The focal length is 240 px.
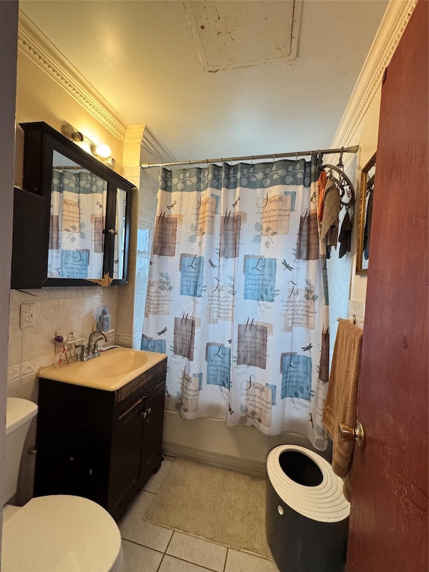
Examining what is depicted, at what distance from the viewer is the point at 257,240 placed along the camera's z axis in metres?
1.72

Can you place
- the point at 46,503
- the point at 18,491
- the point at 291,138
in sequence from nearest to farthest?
the point at 46,503 < the point at 18,491 < the point at 291,138

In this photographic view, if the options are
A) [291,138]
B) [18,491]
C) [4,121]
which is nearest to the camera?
[4,121]

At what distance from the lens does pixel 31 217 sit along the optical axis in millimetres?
1104

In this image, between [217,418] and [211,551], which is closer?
[211,551]

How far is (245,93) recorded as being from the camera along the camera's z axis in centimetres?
145

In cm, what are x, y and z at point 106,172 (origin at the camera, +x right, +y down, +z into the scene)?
(-74, -78, 166)

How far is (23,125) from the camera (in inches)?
47.2

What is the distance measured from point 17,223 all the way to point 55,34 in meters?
0.97

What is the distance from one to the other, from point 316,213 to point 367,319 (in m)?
1.05

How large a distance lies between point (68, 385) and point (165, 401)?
2.85 feet

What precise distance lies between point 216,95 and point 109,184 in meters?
0.91

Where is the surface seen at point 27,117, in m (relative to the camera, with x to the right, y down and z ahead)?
(-0.95, -0.86, 1.23)

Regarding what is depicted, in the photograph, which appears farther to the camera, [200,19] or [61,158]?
[61,158]

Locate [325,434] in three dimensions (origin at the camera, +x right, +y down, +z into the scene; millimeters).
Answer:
(730, 975, 1593)

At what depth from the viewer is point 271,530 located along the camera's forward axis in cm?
127

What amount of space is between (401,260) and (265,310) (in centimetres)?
118

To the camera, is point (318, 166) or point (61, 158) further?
point (318, 166)

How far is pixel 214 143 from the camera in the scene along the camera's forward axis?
1977mm

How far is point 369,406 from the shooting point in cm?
68

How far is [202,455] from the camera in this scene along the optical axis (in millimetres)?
1927

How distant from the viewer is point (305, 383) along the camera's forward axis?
5.45 ft

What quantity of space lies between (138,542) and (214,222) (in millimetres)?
1968
